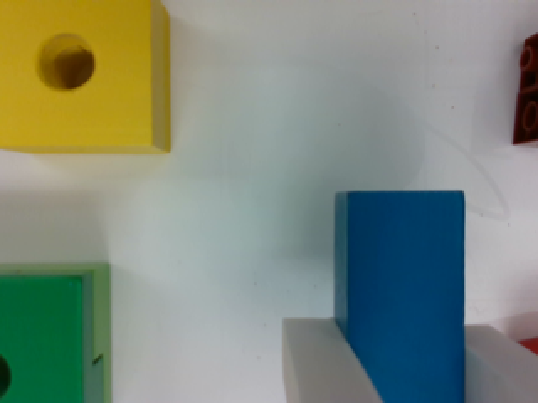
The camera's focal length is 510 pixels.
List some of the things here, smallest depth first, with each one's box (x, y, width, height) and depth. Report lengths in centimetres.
1. green block: [0, 264, 111, 139]; 15.5 cm
2. yellow block with hole: [0, 0, 170, 154]; 17.7 cm

